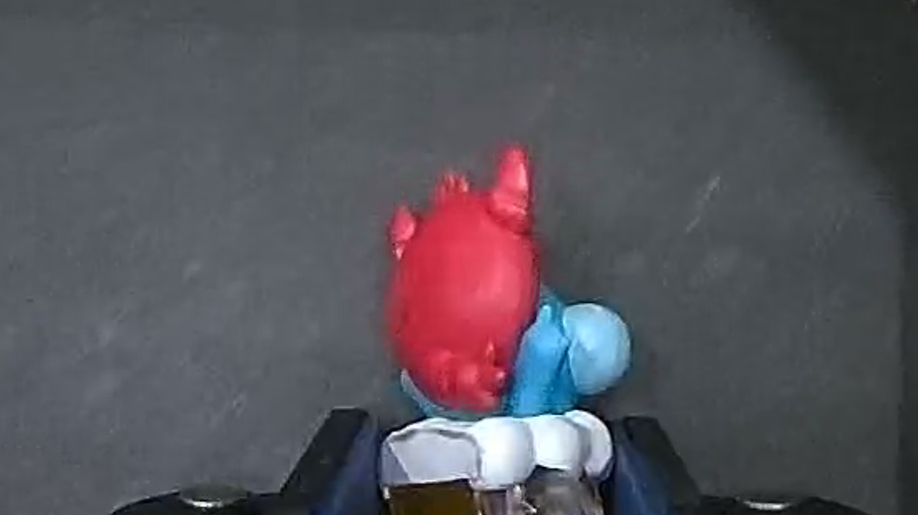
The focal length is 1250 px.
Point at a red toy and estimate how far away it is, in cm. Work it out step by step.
Pixel: (463, 289)
Endpoints: (463, 177), (463, 412)
Size in the image = 412 - 177 = 235 px
Physical size ≈ 2.5 cm
Depth = focal length × physical size / size in the image = 1250 × 2.5 / 235 = 13.3 cm
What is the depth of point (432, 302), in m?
0.127
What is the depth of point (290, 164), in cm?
17.4
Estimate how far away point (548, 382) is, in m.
0.126
